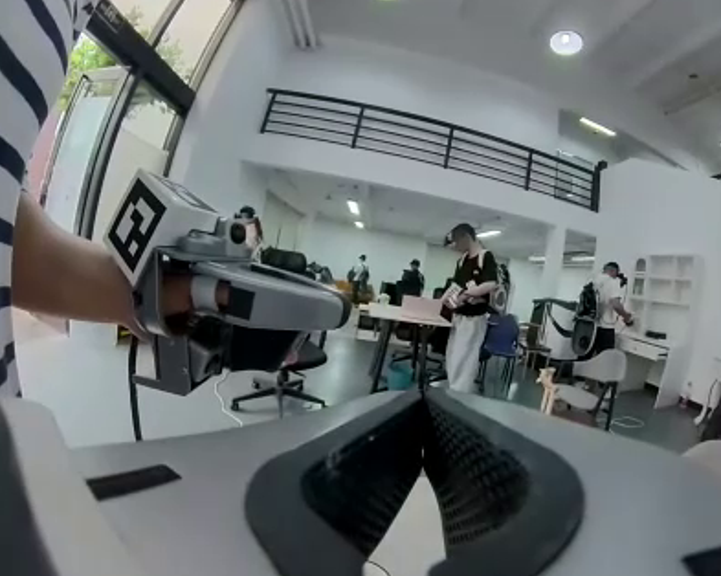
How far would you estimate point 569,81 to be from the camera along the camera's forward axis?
3.450m

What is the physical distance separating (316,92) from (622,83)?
6257 millimetres

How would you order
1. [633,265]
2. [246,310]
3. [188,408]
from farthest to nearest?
[633,265] > [188,408] > [246,310]

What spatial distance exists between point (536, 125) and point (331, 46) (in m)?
3.989

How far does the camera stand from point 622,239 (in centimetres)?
305.9

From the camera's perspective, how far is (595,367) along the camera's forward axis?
1.659 metres

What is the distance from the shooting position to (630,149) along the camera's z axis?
423.6 cm

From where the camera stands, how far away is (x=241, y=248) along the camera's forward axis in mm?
236

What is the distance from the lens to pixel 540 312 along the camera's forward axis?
11.628ft

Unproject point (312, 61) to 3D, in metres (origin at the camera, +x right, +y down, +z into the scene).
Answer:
(-1.011, -3.797, 3.924)

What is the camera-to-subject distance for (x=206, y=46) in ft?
9.106

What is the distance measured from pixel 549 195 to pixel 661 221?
1.882 metres

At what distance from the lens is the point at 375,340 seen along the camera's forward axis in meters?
4.544

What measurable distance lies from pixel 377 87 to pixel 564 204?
3803 mm

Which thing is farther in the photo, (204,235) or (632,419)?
(632,419)

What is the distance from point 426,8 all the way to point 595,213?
486.1cm

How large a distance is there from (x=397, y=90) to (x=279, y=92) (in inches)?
76.38

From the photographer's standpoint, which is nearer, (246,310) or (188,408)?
(246,310)

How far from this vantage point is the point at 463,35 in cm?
350.6

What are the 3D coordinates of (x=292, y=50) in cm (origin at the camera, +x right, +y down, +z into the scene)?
(-141.3, -405.2, 391.8)

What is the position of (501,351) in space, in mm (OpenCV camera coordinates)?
(1567, 761, 2869)

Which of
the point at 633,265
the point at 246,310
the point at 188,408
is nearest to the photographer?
the point at 246,310

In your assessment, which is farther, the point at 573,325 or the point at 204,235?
the point at 573,325
